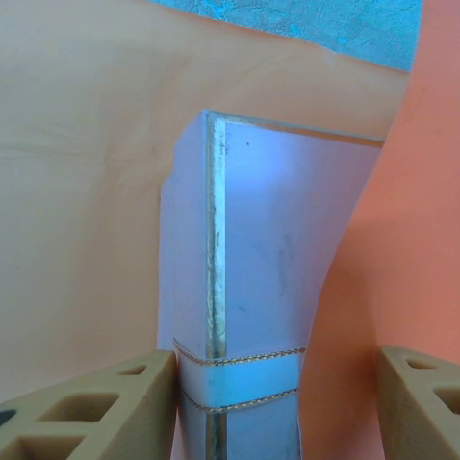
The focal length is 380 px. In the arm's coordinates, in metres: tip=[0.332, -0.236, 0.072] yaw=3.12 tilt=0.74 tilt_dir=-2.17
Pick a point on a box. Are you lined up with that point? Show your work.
Box: pixel (260, 194)
Going straight down, the gripper lands at: (273, 365)
Error right in the image: about -0.012 m
Error up in the image: about 0.039 m
Image right, in the arm's axes = (cos(yaw), sin(yaw)) = (cos(3.12), sin(3.12)) = (-1.000, 0.022)
Image up, in the arm's axes = (-sin(yaw), cos(yaw)) = (-0.022, -1.000)
Move = error right * image right + error up * image up = -0.012 * (-1.000, 0.022) + 0.039 * (-0.022, -1.000) = (0.011, -0.039) m
Target = tip + move = (0.332, -0.236) + (0.011, -0.039) = (0.343, -0.275) m
Length of the move = sqrt(0.011^2 + (-0.039)^2) = 0.041 m
Lined up (within 0.02 m)? 0.041 >= 0.02, so no
